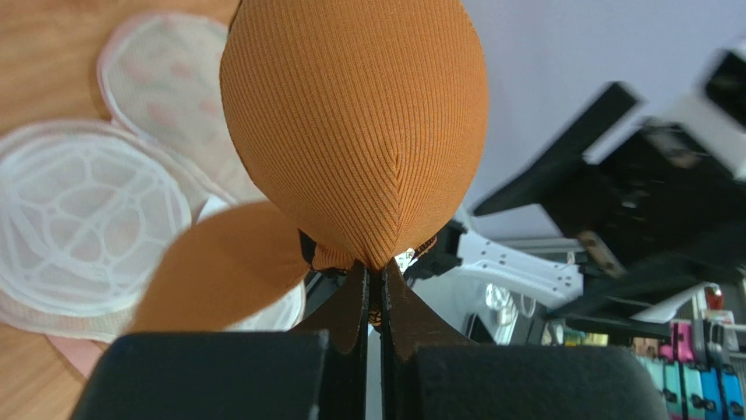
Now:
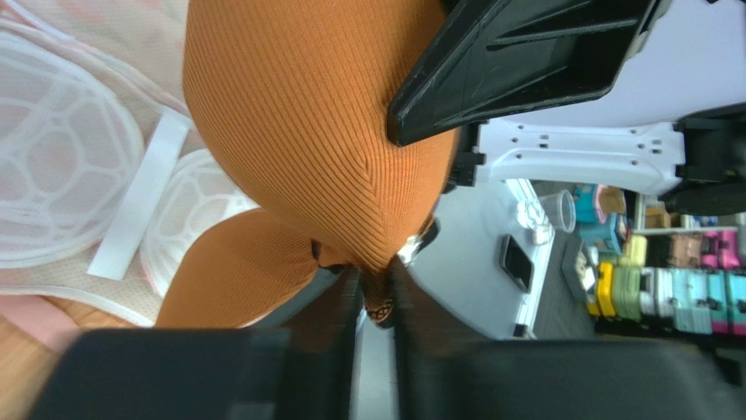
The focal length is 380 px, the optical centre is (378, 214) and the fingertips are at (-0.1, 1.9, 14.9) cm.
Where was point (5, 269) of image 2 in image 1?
[72, 317]
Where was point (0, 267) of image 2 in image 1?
[69, 315]
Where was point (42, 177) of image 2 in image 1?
[112, 244]
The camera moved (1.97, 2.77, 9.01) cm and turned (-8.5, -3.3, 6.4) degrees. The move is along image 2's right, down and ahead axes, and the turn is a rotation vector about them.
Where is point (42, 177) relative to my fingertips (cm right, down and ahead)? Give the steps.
In image 1: (112, 244)
Lens distortion: small
Corrected for the turn = (112, 244) rotated by (8.5, 3.3, -6.4) degrees = (146, 215)
Disparity in x = 146 - 42 = 104 px
Pixels from centre = 146 - 378 = -232 px
Depth = (focal length · move right - pixels from centre · move ahead) / disparity = (380 · 1.97 - (-232) · 9.01) / 104 = (748.6 - (-2090.32)) / 104 = 2838.92 / 104 = 27.3 cm
Right of the camera ≈ -24.5 cm
Down from the camera ≈ -2.7 cm
From the fingertips = (right, down, depth) - fingertips = (-24.5, -2.7, 27.3) - (-0.1, 1.9, 14.9) = (-24.4, -4.6, 12.4) cm
Between the fingers? no
